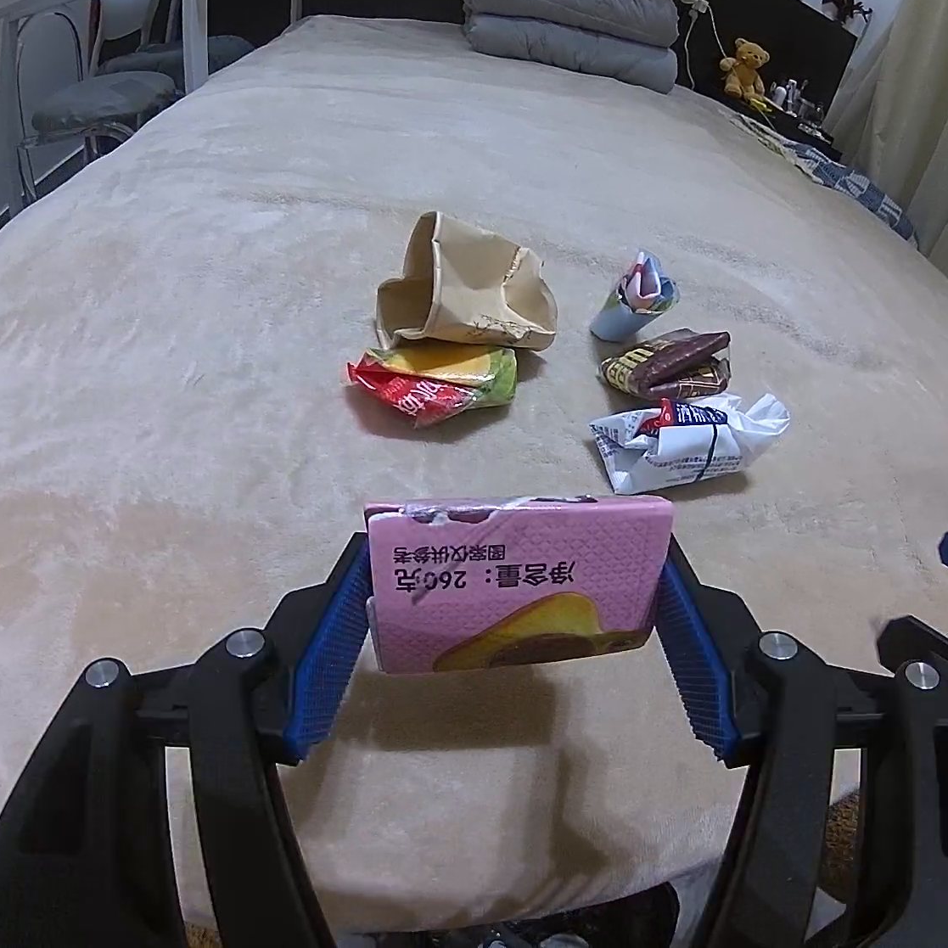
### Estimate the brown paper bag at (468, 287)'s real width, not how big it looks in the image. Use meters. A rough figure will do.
Roughly 0.07 m.

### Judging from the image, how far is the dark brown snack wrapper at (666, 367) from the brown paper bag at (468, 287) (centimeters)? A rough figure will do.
I'd say 10 cm.

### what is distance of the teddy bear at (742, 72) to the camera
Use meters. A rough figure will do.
Roughly 1.57 m from the viewpoint.

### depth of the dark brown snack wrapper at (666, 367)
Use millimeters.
Maybe 234 mm.

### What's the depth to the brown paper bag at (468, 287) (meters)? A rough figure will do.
Roughly 0.23 m from the viewpoint.

